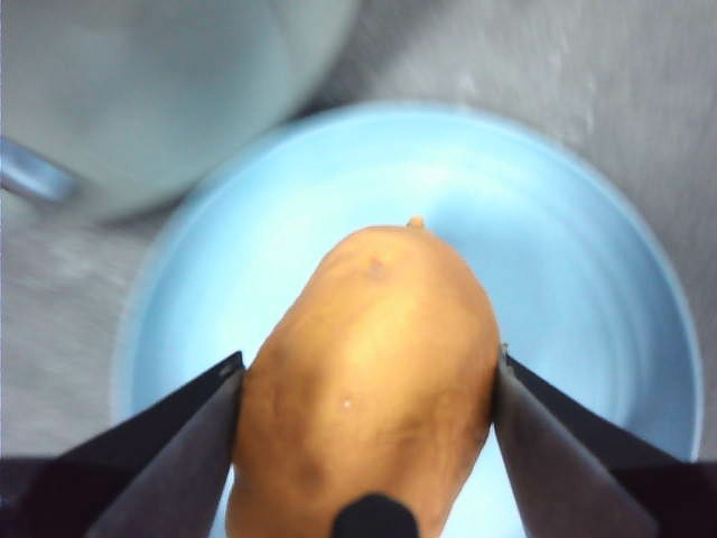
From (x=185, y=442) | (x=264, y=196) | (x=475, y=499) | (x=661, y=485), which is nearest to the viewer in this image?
(x=661, y=485)

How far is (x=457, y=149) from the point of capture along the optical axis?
0.205 meters

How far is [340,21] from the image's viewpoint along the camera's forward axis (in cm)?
19.4

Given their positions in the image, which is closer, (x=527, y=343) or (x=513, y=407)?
(x=513, y=407)

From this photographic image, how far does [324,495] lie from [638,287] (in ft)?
0.494

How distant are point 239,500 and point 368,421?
0.115ft

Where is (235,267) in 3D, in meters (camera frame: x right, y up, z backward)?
(-0.054, 0.000, -0.209)

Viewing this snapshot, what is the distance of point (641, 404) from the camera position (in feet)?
0.602

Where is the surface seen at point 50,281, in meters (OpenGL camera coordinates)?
(-0.138, -0.006, -0.221)

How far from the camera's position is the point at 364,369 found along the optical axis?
0.306 ft

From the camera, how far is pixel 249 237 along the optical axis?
0.210 metres

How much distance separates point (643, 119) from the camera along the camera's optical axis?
21.7cm

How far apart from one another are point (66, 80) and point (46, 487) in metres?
0.105

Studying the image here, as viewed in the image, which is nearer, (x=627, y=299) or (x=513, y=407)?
(x=513, y=407)

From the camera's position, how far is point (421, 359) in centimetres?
9.8

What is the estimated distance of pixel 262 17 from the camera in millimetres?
152

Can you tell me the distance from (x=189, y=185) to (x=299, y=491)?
0.454 ft
